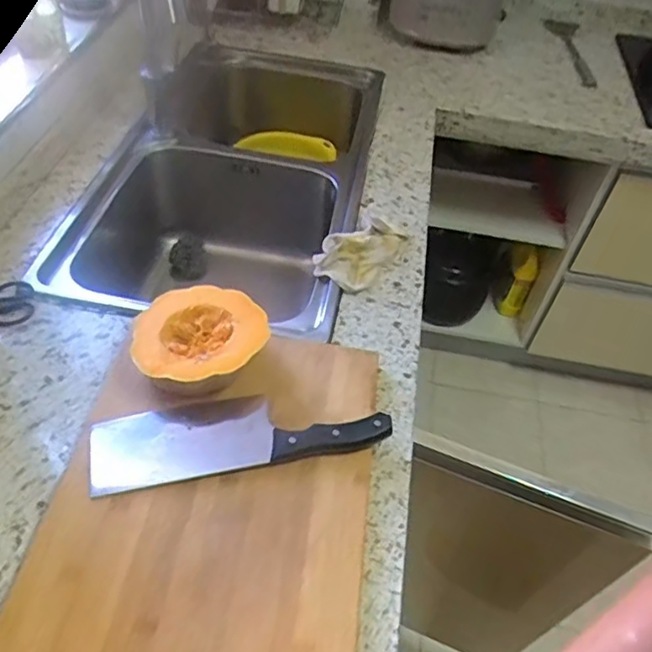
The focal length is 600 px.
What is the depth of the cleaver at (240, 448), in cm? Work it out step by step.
Edge pixels: (89, 471), (388, 415)
Actual size: about 31.0 cm
Apparent size = sqrt((388 - 89)^2 + (471 - 415)^2) = 304 px
Distance from the camera = focal length * actual size / apparent size = 600 * 31.0 / 304 = 61.2 cm
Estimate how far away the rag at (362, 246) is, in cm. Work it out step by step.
Edge pixels: (375, 213), (317, 277)
Actual size: about 12.2 cm
Apparent size = sqrt((375 - 317)^2 + (277 - 213)^2) = 86 px
Distance from the camera = focal length * actual size / apparent size = 600 * 12.2 / 86 = 85.1 cm
